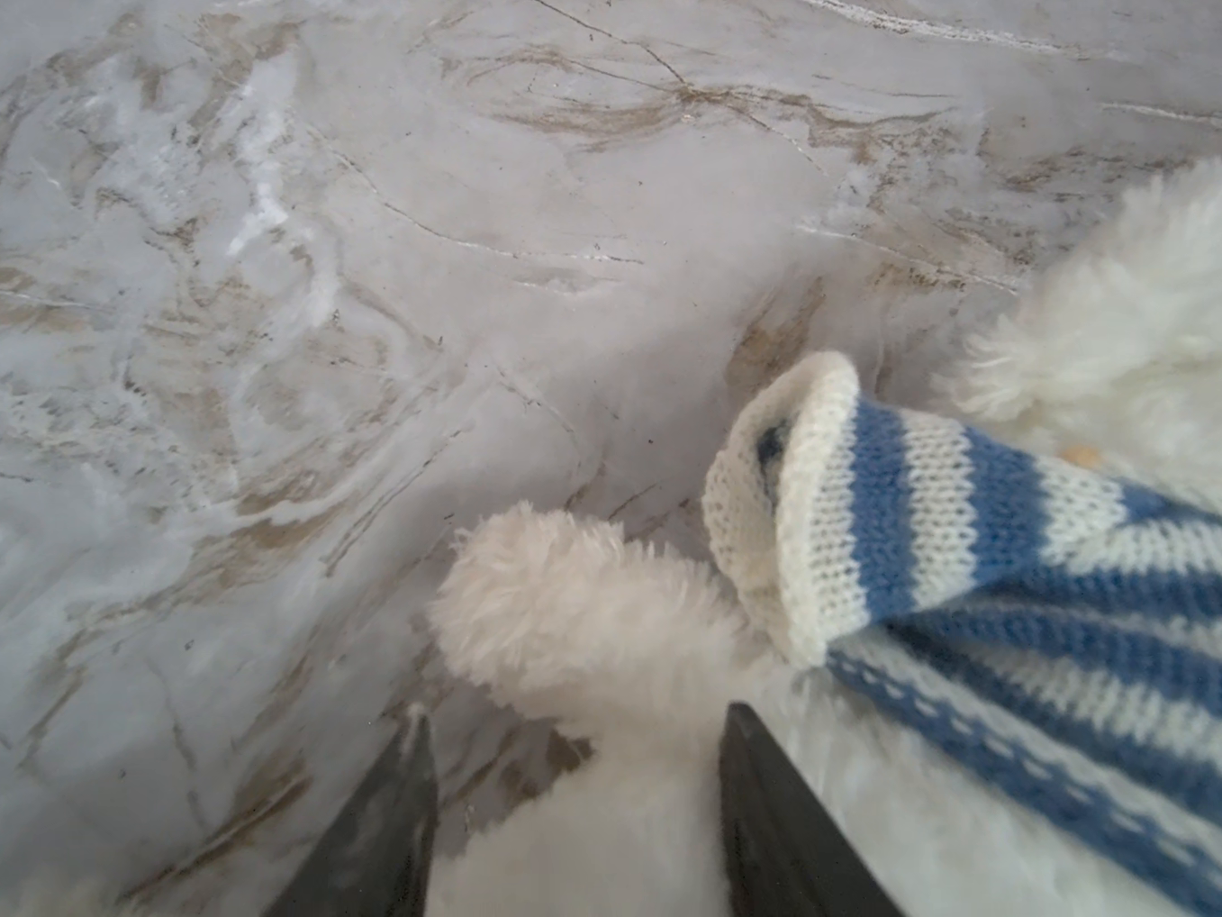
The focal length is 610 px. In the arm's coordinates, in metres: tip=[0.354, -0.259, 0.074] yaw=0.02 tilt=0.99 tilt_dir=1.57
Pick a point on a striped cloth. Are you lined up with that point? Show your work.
Striped cloth: at (1185, 689)
Going straight down, the gripper lands at: (565, 768)
Offset right in the picture ≈ 0.089 m
Offset up in the picture ≈ 0.006 m
Picture right, in the arm's axes = (cos(yaw), sin(yaw)) = (cos(0.02), sin(0.02)) = (1.000, 0.020)
Picture up, in the arm's axes = (-sin(yaw), cos(yaw)) = (-0.020, 1.000)
Move = offset right × picture right + offset up × picture up = 0.089 × (1.000, 0.020) + 0.006 × (-0.020, 1.000) = (0.089, 0.008) m
Goal = tip + move = (0.354, -0.259) + (0.089, 0.008) = (0.443, -0.251) m
Distance to move = √(0.089² + 0.008²) = 0.089 m
Lined up (within 0.02 m)? 0.089 ≥ 0.02, so no
